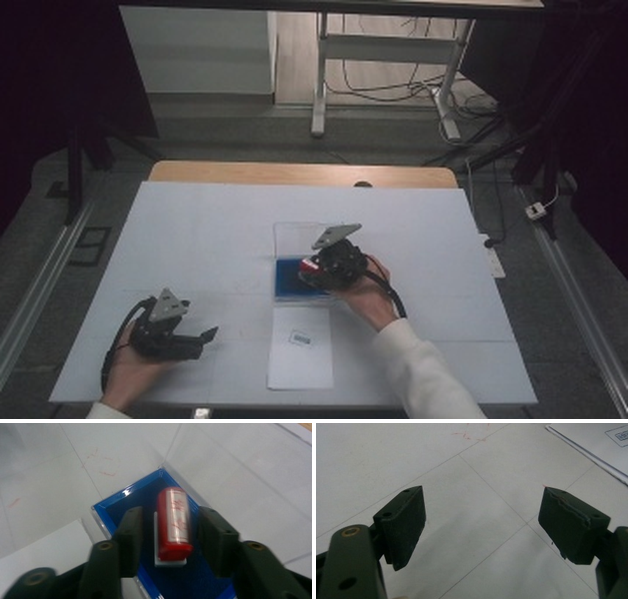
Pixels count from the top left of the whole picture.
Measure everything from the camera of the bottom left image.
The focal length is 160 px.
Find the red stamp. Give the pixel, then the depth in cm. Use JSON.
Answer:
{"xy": [174, 522], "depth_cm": 9.3}

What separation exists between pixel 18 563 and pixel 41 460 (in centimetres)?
12.5

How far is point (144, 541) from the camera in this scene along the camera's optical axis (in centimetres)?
13.3

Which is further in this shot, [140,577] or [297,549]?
[297,549]

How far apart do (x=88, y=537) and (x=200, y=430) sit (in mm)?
203

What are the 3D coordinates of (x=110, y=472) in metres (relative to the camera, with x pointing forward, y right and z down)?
(0.191, -0.054, -0.047)

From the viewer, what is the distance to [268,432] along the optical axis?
9.15 inches

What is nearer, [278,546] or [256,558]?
[256,558]

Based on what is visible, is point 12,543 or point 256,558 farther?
point 12,543

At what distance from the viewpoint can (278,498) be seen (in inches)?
7.11

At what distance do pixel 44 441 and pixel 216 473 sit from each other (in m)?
0.225

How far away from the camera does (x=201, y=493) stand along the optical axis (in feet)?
0.592

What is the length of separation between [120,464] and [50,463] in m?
0.085

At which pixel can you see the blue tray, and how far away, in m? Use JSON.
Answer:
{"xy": [121, 496], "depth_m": 0.158}

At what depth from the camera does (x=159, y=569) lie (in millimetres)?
129

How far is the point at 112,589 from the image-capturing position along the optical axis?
0.049 m

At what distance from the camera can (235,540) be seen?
0.073m

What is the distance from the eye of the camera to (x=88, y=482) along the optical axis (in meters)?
0.183

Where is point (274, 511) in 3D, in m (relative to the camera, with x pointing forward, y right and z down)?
(0.173, 0.130, 0.001)
